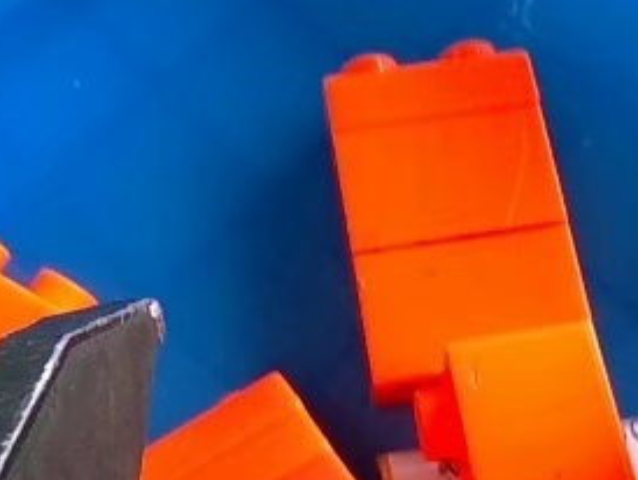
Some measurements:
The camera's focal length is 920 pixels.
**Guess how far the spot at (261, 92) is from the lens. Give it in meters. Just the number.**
0.161

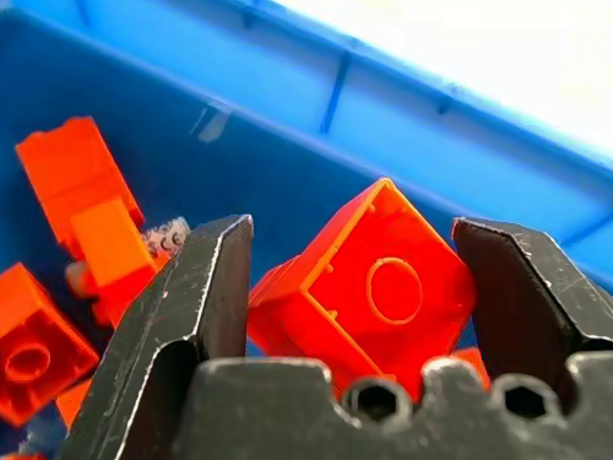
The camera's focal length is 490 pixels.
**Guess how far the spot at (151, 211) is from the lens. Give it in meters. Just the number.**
0.187

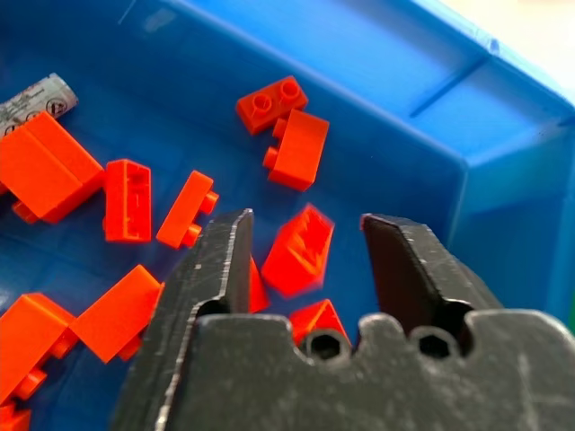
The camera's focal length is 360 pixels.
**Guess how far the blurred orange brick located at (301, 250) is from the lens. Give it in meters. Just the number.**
0.150

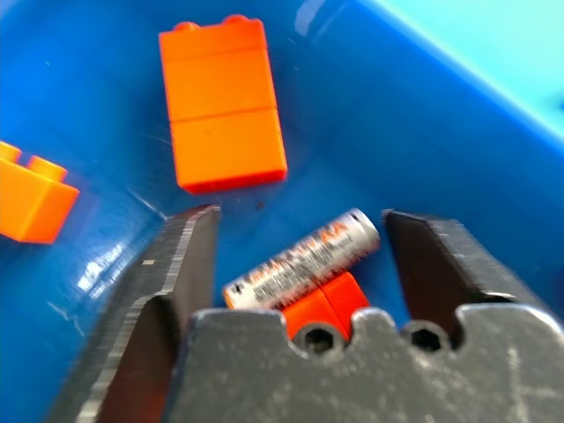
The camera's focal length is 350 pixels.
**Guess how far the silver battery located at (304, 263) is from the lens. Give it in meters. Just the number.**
0.113

